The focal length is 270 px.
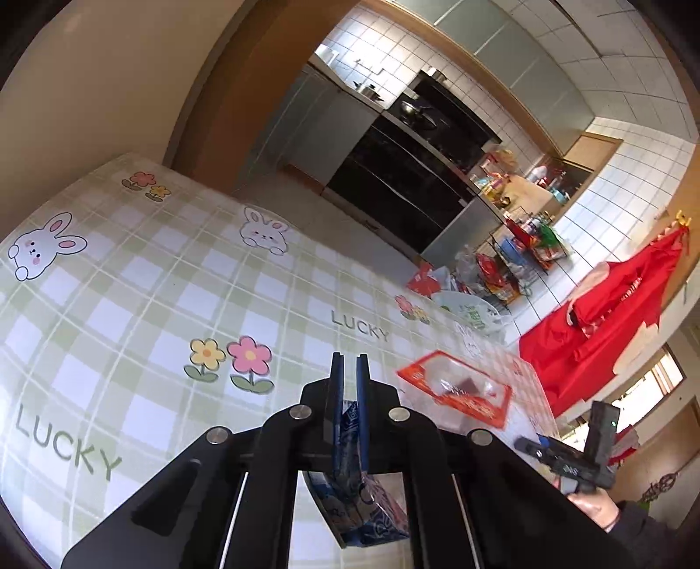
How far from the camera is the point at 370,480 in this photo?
0.086 m

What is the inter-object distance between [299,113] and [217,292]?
1.297 metres

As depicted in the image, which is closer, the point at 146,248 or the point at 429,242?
the point at 146,248

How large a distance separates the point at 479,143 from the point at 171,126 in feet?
7.672

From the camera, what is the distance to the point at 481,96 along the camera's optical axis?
171.3cm

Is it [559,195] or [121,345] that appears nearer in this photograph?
[121,345]

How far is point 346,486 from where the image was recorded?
0.083 meters

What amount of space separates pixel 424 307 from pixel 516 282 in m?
1.326

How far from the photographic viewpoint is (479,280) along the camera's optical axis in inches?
61.36

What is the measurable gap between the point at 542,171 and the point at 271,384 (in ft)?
8.167

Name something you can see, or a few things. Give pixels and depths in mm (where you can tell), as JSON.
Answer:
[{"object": "black oven", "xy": [402, 174], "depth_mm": 1772}, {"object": "checked tablecloth", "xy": [131, 306], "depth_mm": 173}, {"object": "blue printed wrapper", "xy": [359, 508], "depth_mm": 80}, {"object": "red-edged clear packet", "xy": [455, 387]}, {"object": "red cloth", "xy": [599, 315]}]

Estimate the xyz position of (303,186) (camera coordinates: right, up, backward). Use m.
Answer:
(-0.323, 0.759, -1.830)

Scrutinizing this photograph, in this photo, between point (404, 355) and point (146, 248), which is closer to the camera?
point (146, 248)

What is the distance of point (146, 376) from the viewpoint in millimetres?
150

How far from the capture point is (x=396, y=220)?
6.527 feet

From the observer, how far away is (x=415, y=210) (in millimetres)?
1915

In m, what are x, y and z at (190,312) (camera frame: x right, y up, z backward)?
(-0.141, -0.019, -0.211)

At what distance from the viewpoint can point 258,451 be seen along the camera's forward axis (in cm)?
6.2
